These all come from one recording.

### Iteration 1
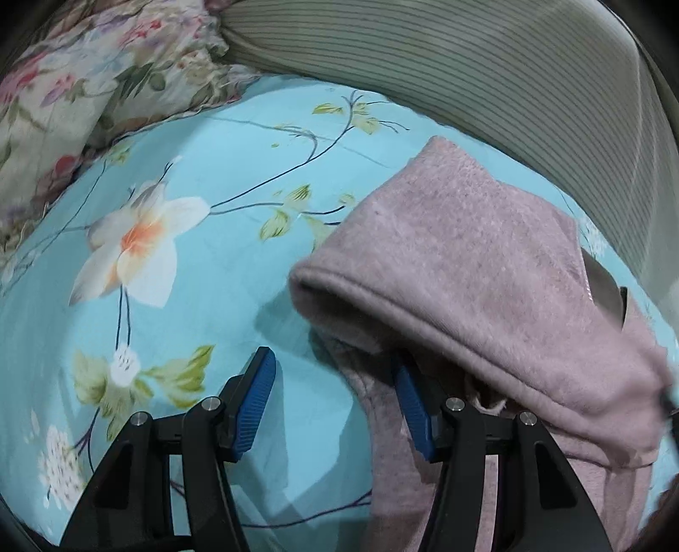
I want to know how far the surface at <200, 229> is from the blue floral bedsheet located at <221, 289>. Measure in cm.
4.6 centimeters
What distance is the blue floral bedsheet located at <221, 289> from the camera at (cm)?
12.6 centimeters

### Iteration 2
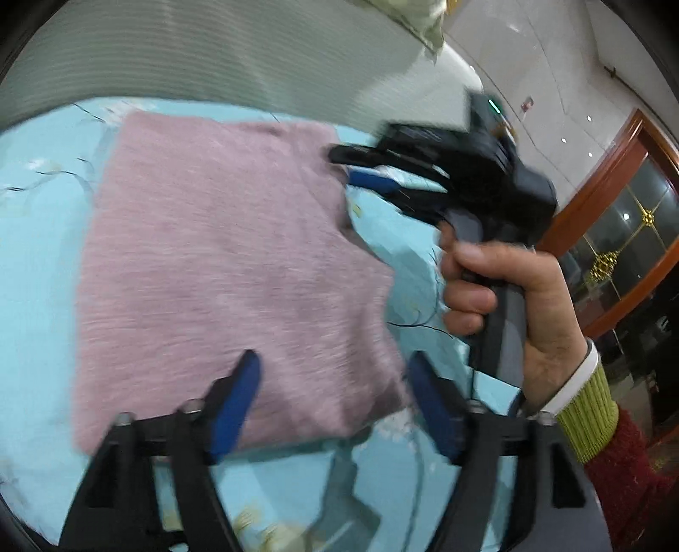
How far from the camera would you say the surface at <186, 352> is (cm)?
12.5 centimeters
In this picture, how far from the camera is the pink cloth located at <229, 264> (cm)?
16.4 centimeters
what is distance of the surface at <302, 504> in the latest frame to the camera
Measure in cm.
11.6 centimeters
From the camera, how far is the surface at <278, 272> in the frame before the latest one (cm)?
13.5 centimeters
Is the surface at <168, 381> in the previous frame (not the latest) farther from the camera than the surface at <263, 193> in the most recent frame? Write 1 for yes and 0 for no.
0
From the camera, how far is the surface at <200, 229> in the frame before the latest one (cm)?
14.2 centimeters
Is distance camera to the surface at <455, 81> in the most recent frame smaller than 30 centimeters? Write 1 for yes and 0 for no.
0
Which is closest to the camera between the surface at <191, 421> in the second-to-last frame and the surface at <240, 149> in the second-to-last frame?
the surface at <191, 421> in the second-to-last frame
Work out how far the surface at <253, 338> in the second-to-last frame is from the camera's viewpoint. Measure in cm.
11.8 centimeters
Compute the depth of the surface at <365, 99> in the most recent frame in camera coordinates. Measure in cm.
39.2 centimeters
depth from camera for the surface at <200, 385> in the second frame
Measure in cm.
12.0 centimeters
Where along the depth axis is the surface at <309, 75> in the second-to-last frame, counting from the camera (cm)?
26.0 centimeters
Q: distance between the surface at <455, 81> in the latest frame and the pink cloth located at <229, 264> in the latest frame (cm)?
68.1 centimeters
